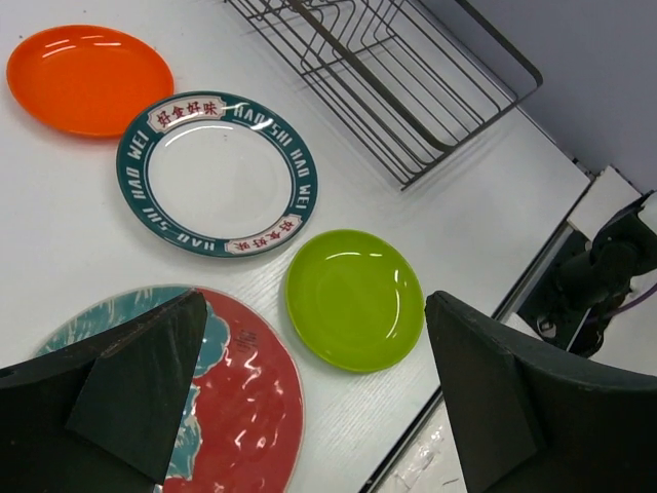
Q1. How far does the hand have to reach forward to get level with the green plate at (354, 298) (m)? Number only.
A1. 0.143

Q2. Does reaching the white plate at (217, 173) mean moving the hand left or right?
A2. left

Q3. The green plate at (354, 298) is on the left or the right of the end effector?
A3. right

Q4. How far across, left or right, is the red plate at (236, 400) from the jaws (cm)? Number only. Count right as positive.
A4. -7.4

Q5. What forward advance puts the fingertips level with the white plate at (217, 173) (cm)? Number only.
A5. 25.0

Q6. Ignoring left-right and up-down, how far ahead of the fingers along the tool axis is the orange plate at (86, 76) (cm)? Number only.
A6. 32.7

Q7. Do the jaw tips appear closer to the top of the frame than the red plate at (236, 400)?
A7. yes

